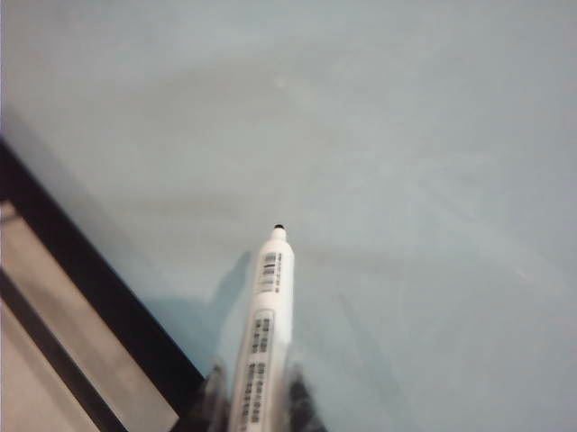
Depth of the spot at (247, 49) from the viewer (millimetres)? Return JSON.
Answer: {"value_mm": 550}
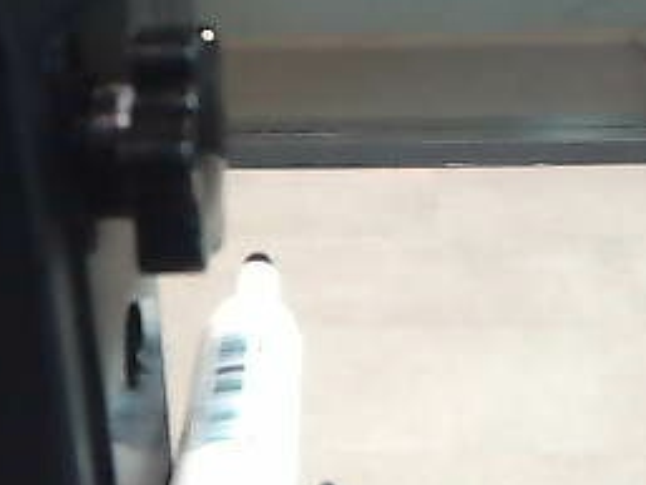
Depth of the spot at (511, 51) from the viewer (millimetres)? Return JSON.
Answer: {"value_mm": 2106}
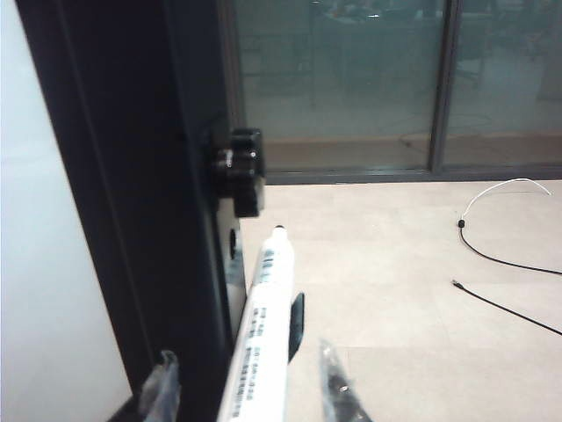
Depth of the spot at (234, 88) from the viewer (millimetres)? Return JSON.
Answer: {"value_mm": 1961}
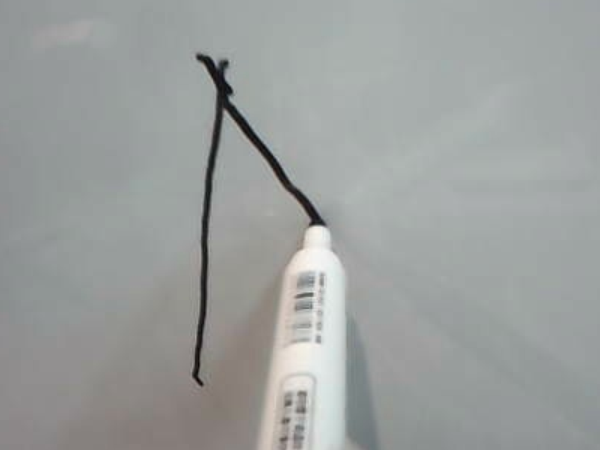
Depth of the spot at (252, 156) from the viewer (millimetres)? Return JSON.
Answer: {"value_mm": 187}
